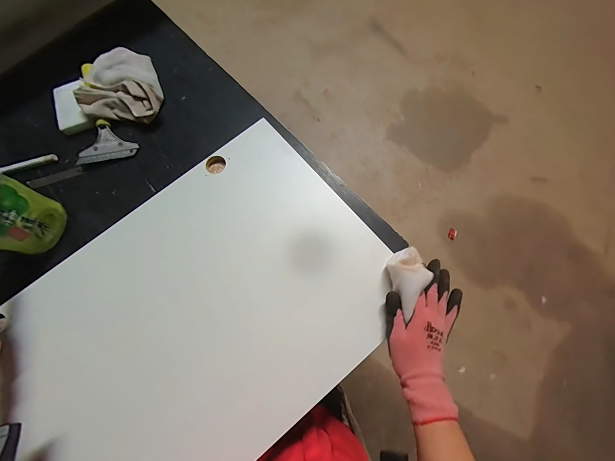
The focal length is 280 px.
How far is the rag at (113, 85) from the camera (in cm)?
51.8
